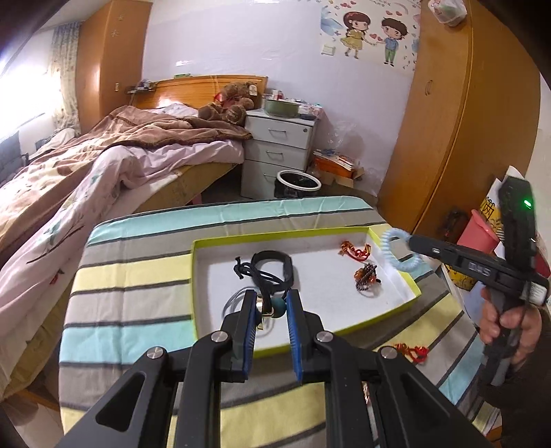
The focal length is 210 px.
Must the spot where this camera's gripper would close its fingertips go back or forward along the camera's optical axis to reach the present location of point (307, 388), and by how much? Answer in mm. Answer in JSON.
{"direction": "forward", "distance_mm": 36}

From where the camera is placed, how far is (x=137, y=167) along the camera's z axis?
0.59 metres

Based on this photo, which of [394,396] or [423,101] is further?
[423,101]

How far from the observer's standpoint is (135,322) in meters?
0.19

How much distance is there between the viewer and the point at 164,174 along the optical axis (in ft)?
2.34

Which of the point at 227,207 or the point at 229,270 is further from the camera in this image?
the point at 227,207

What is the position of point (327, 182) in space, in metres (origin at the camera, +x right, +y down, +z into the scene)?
(0.378, -0.412, 1.405)

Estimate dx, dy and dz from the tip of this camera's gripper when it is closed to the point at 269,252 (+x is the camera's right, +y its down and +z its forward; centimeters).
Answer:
(-0.5, -2.0, 15.2)

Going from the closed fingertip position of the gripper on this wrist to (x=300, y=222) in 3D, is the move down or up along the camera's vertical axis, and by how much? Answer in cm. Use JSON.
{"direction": "up", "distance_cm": 6.9}

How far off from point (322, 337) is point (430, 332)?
10.51 inches

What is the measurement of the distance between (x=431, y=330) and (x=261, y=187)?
125.4 centimetres

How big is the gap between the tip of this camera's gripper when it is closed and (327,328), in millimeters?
124

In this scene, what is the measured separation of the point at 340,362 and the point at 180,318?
19.6cm

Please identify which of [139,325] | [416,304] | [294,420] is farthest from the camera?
[416,304]

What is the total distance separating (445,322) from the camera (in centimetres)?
23.0

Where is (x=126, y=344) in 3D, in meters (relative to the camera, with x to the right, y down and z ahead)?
(-0.154, 0.108, 0.163)

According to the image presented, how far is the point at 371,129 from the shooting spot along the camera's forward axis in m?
1.30

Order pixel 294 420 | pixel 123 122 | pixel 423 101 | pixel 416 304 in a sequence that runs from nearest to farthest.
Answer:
1. pixel 294 420
2. pixel 416 304
3. pixel 423 101
4. pixel 123 122

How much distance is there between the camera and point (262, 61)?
3.970 feet

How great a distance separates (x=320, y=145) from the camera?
1.42m

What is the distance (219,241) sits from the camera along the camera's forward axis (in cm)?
26.8

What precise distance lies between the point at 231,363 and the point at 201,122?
130.8 cm

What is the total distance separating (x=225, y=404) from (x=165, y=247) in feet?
0.74

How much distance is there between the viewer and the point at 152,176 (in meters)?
0.66

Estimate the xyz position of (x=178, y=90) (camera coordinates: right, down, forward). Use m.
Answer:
(-0.842, -1.345, 1.389)

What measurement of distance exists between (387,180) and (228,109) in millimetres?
1204
